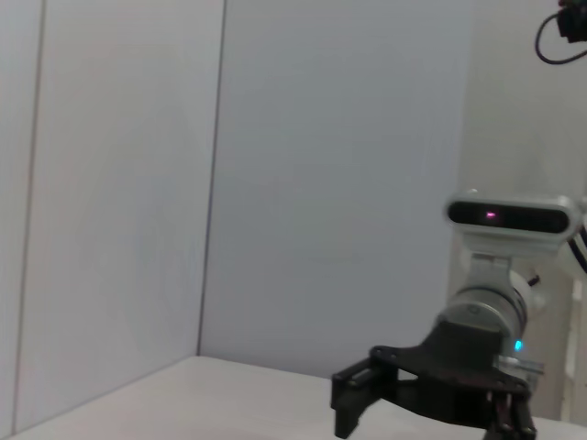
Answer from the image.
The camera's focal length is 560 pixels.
<question>How far off is the spot at (571, 137) from the spot at (196, 239), in inches? A rough figure will do.</question>
<answer>44in</answer>
<question>In the actual world, the spot at (137, 365) is how far from the spot at (408, 157), in inches? A rough figure will do.</question>
<answer>19in</answer>
<question>Guess how far the spot at (425, 247) is from the lens. Give it in inches. A rough figure will do.</question>
<answer>32in</answer>
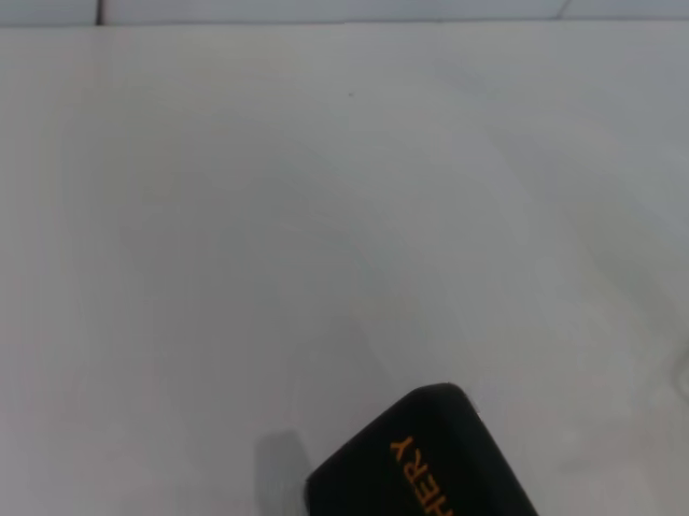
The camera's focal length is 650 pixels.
<question>How far off is the spot at (235, 261) from the spot at (687, 270), in inches? A rough figure will do.</question>
<answer>11in</answer>
<question>In the actual world, the spot at (559, 90) is how far from the spot at (536, 406), in inches? A rough figure will do.</question>
<answer>11in</answer>
<question>Guess how far the spot at (554, 411) is from the lens. Give it in inches. A rough figure will do.</question>
<answer>13in</answer>
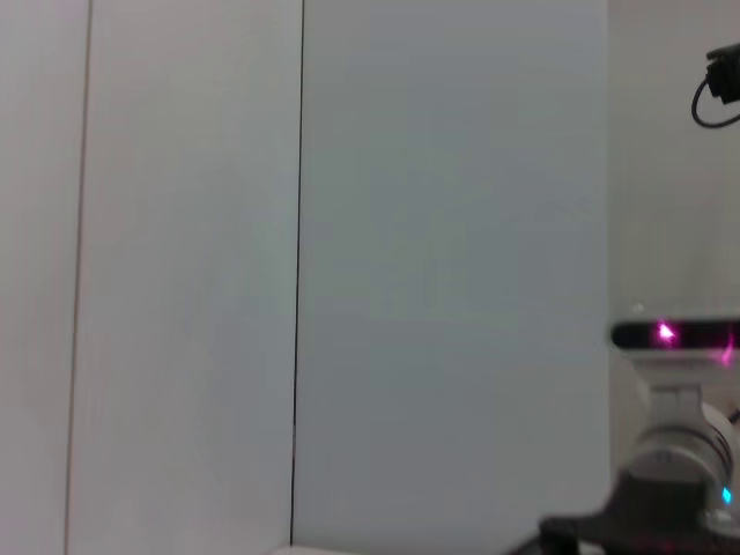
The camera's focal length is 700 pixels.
<question>How far off is the spot at (538, 414) from the spot at (422, 217), in inches? A rough figure will do.</question>
<answer>11in</answer>
<question>In the actual world, the spot at (214, 59) is how far from the spot at (228, 361), in inches? A rough figure will do.</question>
<answer>12in</answer>
<question>Guess how far the spot at (422, 217) is from the lens. Give it in inches. A rough figure will do.</question>
<answer>34in</answer>
